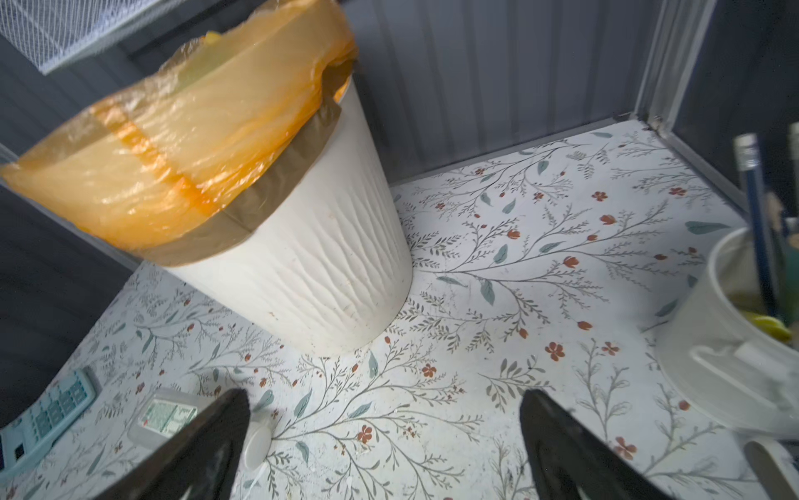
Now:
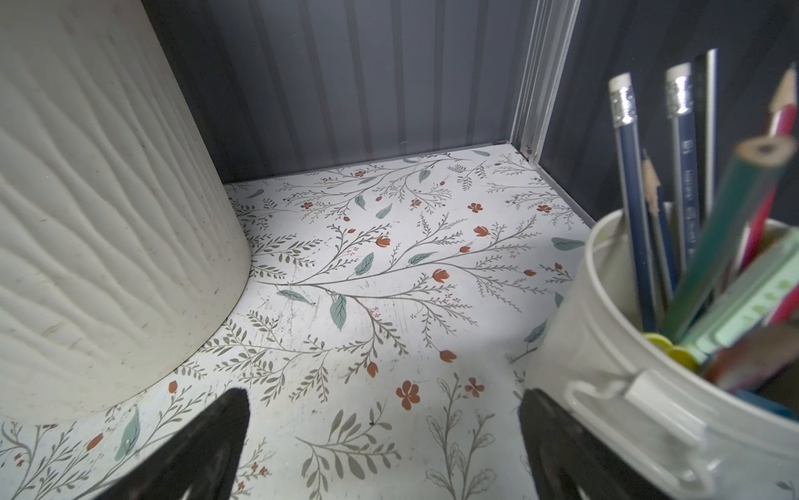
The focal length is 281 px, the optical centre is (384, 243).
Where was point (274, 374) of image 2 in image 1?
[451, 334]
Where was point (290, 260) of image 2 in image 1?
[439, 253]
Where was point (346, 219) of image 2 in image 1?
[476, 216]
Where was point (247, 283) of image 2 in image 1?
[413, 272]
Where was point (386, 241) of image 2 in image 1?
[516, 234]
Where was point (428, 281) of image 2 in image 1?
[560, 267]
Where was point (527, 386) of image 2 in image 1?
[658, 349]
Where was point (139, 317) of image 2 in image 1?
[376, 299]
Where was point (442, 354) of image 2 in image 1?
[579, 324]
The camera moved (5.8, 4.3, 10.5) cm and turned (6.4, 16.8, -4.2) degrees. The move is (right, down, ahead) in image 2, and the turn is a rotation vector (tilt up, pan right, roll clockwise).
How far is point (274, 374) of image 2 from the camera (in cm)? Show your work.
In image 1: (451, 334)
Lens distortion: small, but non-square pixels can throw off triangulation
Estimated depth ≈ 21.4 cm
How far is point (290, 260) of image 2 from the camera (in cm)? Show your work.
In image 1: (439, 253)
Lens distortion: small
Without the rotation = (439, 253) rotated by (-6.4, -16.8, 4.2) degrees = (354, 286)
Parallax in x = 354 - 290 = 64 px
Pixels from centre = 354 - 384 = -30 px
Depth = (focal length * move right - pixels from centre * move ahead) / parallax = (281 * 5.8 - (-30) * 10.5) / 64 = (1629.8 - (-315)) / 64 = 1944.8 / 64 = 30.4 cm
